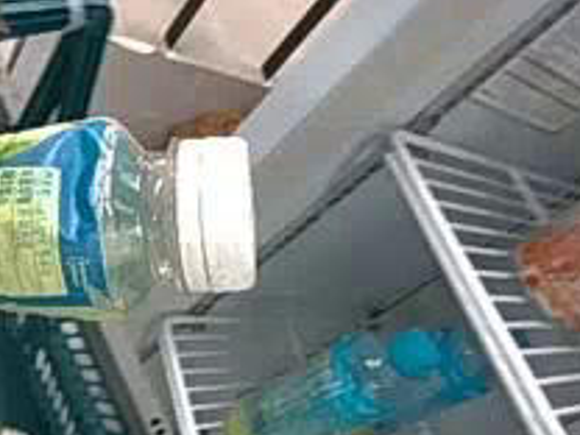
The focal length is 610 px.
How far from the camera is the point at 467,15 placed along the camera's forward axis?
0.362 meters

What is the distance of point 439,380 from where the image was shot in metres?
0.537

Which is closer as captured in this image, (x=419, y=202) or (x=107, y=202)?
(x=107, y=202)

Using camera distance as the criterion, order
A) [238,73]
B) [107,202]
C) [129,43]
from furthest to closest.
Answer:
[238,73], [129,43], [107,202]

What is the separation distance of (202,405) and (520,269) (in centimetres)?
31.0

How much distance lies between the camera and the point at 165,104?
1429mm

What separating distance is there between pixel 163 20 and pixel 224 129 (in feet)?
0.972

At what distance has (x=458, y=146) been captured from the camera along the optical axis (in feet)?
1.585

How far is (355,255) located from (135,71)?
882 millimetres

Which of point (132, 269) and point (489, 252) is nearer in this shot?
point (132, 269)

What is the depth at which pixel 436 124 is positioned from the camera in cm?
44.2

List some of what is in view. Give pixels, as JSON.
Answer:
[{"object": "basket", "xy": [65, 391]}]

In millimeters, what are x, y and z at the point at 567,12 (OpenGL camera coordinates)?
(162, 122, -388)

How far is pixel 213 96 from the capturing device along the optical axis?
4.806 ft

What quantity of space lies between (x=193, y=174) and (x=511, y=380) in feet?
0.838

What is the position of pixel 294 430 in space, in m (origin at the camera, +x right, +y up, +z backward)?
(0.001, -0.171, -0.489)

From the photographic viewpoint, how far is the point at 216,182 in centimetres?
14.5

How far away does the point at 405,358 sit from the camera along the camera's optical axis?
17.58 inches
